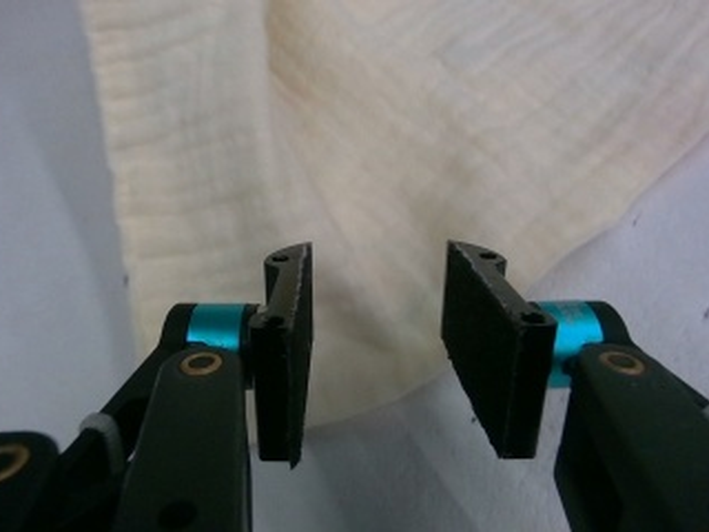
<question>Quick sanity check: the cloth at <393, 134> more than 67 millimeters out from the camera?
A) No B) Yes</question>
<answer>B) Yes</answer>
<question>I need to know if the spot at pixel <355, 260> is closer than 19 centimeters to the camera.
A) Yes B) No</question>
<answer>A) Yes</answer>
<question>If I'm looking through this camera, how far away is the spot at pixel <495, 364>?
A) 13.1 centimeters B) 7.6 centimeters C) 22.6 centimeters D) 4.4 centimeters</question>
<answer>B) 7.6 centimeters</answer>
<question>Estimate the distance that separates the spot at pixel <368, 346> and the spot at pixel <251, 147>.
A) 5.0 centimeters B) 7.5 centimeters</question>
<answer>B) 7.5 centimeters</answer>
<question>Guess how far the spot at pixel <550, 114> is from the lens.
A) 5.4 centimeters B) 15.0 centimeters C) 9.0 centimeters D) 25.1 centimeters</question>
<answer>B) 15.0 centimeters</answer>
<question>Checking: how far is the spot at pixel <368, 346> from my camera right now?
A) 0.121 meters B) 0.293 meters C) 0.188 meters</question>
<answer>A) 0.121 meters</answer>
